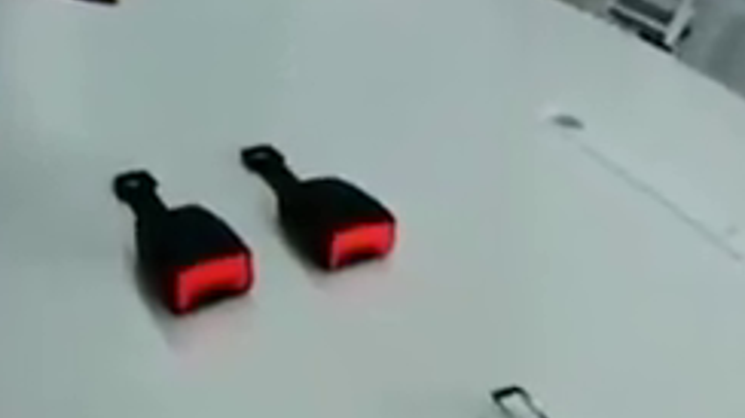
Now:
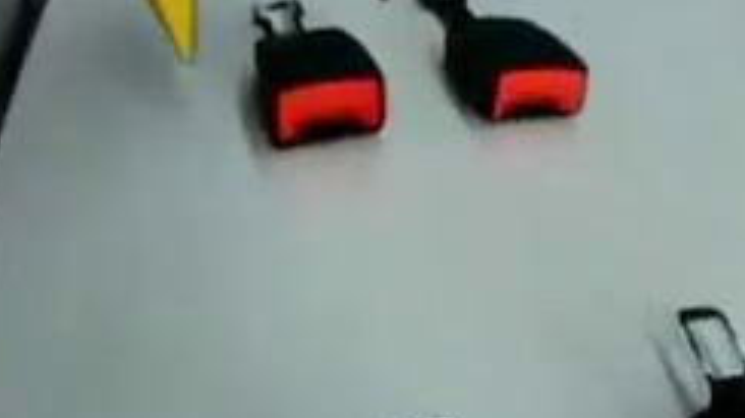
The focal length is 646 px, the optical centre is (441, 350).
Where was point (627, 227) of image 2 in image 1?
[442, 337]
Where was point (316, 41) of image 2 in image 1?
[181, 218]
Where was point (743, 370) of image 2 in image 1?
out of view
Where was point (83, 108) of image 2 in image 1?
out of view
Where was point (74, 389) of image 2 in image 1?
out of view
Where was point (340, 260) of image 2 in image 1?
[248, 397]
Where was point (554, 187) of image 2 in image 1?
[384, 316]
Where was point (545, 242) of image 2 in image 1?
[387, 360]
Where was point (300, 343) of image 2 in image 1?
out of view
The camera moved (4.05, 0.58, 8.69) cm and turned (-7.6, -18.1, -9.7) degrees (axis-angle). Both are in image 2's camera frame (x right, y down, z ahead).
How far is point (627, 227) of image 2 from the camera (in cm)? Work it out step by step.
Match in image 1: (442, 337)
Lens distortion: too large to triangulate
Depth by eye: about 24.6 cm
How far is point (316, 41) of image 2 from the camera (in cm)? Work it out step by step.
Match in image 1: (181, 218)
Lens distortion: too large to triangulate
Depth by eye: about 25.7 cm
